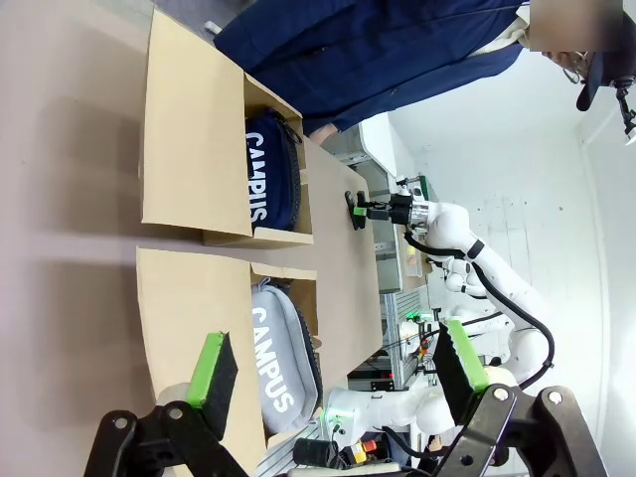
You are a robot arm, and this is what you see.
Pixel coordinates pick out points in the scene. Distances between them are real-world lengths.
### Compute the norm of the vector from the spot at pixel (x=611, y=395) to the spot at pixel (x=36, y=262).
4.05 metres

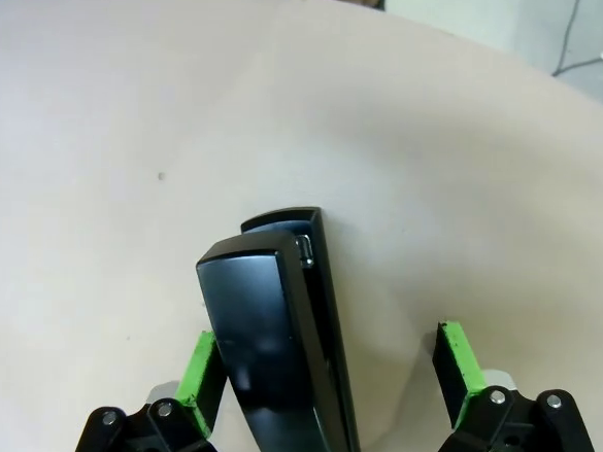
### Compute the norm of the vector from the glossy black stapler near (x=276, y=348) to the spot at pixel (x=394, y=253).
0.06 metres

